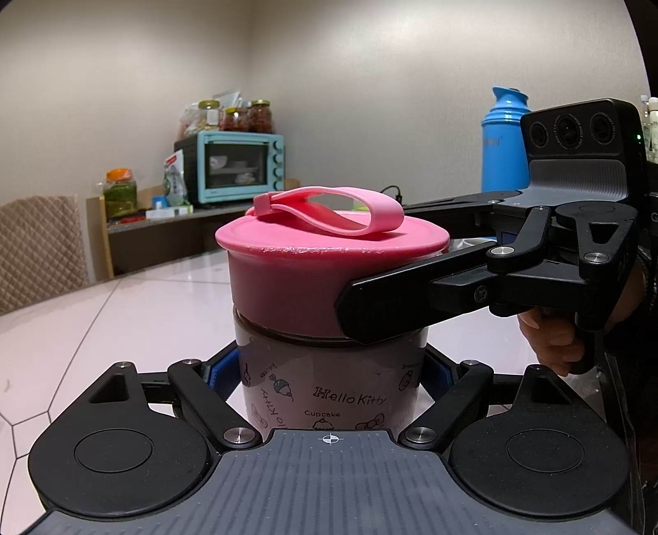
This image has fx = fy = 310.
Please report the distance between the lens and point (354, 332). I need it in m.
0.087 meters.

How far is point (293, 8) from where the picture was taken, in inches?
43.7 inches.

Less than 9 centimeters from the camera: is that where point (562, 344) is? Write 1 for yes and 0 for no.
0

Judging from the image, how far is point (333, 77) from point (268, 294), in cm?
131.4 centimeters.

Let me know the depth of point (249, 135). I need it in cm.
116.9 centimeters.

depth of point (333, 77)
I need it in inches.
43.9 inches.

